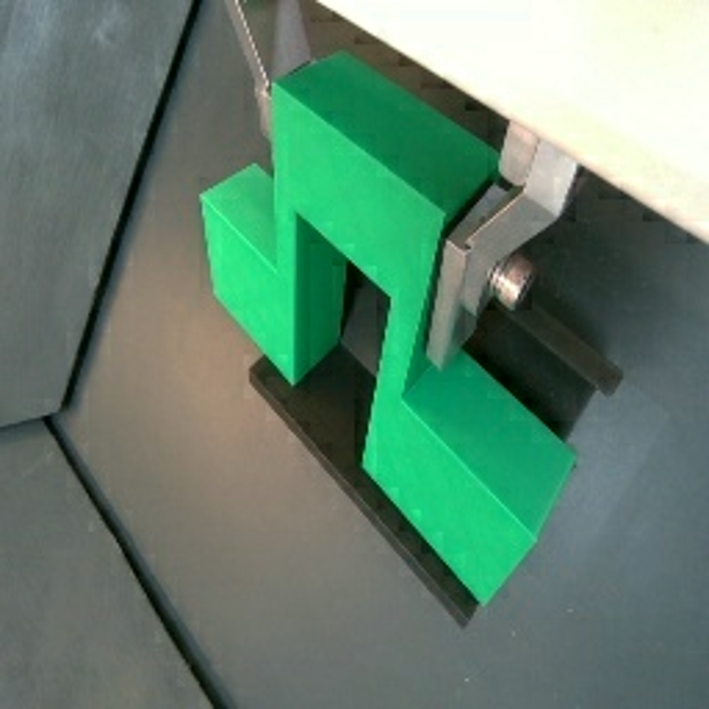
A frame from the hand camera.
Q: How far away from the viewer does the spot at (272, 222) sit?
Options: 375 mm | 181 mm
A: 181 mm
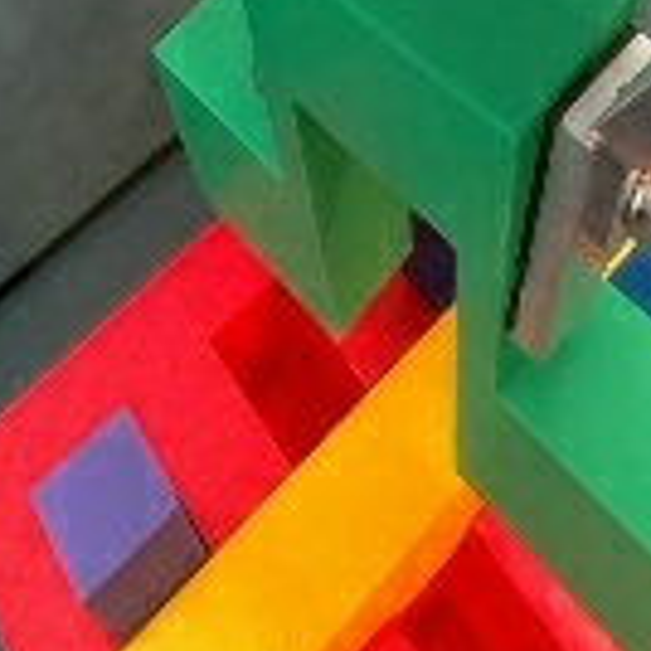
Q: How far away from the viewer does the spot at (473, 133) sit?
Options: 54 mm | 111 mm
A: 111 mm
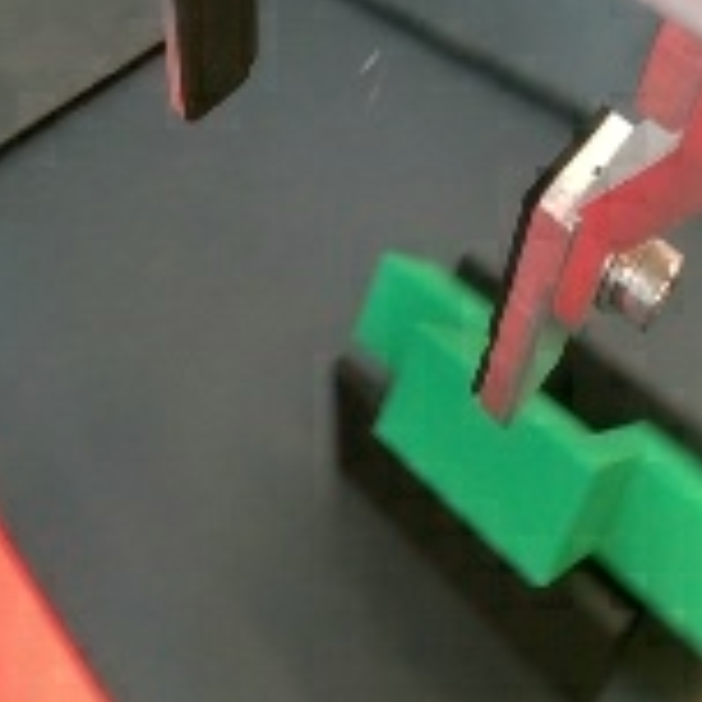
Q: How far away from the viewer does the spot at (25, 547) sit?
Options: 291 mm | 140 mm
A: 291 mm
